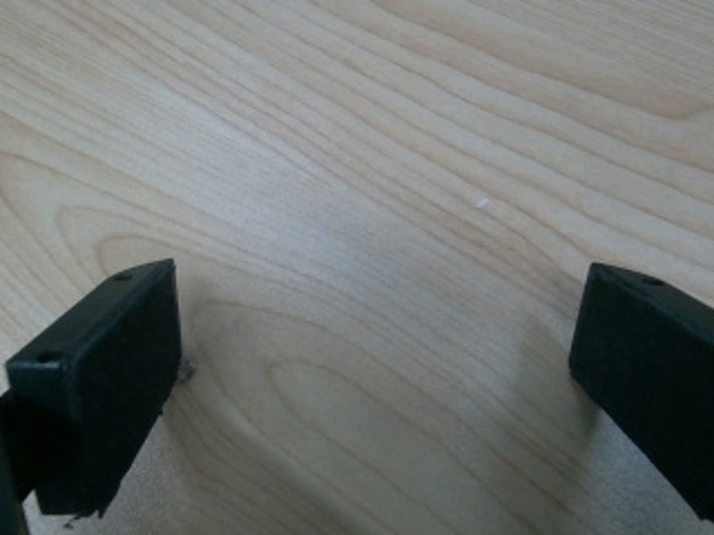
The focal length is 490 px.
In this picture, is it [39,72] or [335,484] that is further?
[39,72]

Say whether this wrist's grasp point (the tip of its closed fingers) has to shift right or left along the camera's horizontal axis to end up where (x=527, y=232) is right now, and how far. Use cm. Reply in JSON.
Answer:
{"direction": "right", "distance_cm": 3.9}

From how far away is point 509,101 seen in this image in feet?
0.453

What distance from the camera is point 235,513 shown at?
0.292 ft

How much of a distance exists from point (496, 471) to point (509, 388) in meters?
0.017

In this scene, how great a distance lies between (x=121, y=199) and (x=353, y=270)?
6.1cm

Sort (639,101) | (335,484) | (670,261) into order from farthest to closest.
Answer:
(639,101) > (670,261) > (335,484)

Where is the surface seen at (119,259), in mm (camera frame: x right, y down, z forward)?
(-56, -2, 111)

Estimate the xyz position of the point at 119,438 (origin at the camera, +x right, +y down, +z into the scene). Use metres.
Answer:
(-0.034, 0.025, 0.068)

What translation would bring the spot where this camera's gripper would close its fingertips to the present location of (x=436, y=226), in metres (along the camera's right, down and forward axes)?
(0.017, -0.016, 0.006)

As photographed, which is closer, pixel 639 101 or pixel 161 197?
pixel 161 197

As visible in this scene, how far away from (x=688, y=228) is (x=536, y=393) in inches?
2.32

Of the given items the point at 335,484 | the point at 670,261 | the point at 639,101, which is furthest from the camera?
the point at 639,101

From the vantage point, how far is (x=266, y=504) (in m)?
0.090

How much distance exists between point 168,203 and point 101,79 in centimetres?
5.1

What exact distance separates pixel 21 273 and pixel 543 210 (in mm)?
126

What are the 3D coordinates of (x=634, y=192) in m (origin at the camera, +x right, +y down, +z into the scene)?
(0.070, -0.019, 0.126)

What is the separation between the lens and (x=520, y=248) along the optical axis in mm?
117

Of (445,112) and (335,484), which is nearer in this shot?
(335,484)

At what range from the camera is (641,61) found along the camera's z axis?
0.147m

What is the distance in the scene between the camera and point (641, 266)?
11.7 centimetres

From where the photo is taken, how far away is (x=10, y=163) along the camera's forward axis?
12.1 cm

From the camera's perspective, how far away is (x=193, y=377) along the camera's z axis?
10.0cm

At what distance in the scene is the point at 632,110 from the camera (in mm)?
138

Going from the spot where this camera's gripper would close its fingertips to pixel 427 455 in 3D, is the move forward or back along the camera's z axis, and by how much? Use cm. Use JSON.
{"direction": "back", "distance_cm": 1.7}

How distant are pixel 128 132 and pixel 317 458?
9.7 cm

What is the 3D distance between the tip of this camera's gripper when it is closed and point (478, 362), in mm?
29
